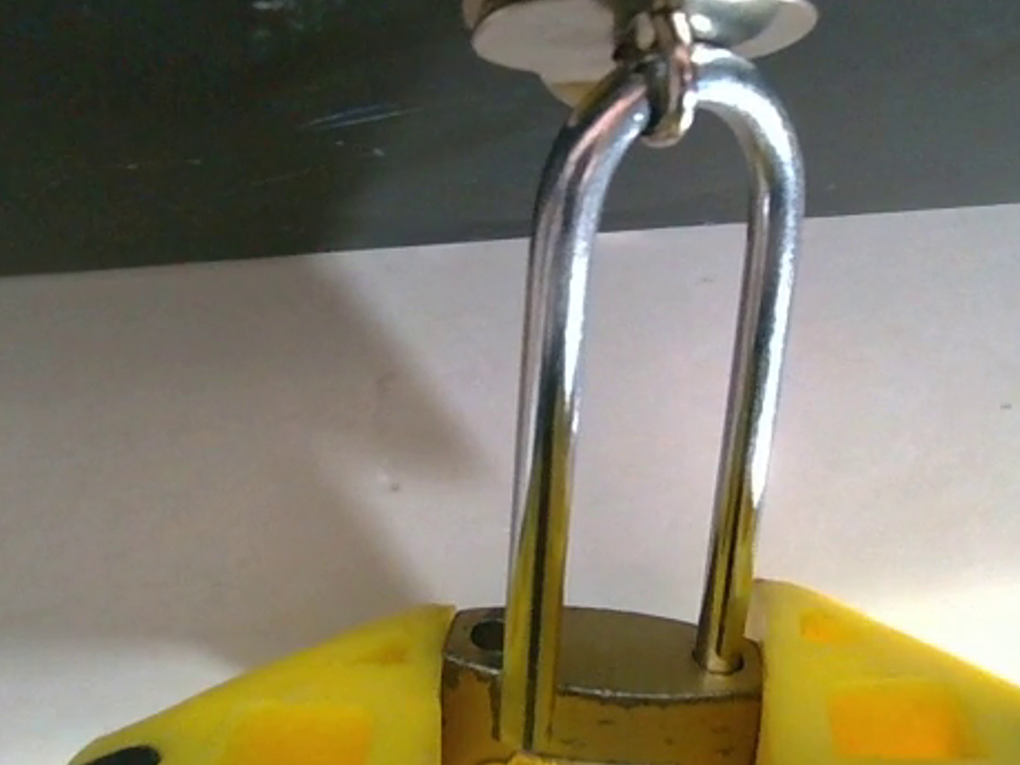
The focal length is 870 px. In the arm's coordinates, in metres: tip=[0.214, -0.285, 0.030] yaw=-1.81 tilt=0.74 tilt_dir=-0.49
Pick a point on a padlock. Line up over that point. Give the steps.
Padlock: pixel (606, 710)
Going straight down, the gripper lands at: (600, 642)
Offset right in the image ~ -0.005 m
Offset up in the image ~ -0.002 m
Image right, in the arm's axes = (cos(yaw), sin(yaw)) = (cos(-1.81), sin(-1.81)) = (-0.237, -0.972)
Image up, in the arm's axes = (-sin(yaw), cos(yaw)) = (0.972, -0.237)
Move = offset right * image right + offset up * image up = -0.005 * (-0.237, -0.972) + (-0.002) * (0.972, -0.237) = (-0.001, 0.005) m
Goal = tip + move = (0.214, -0.285) + (-0.001, 0.005) = (0.213, -0.280) m
Length of the move = sqrt((-0.001)**2 + 0.005**2) = 0.005 m
Lined up already (within 0.02 m)? 0.005 < 0.02, so yes
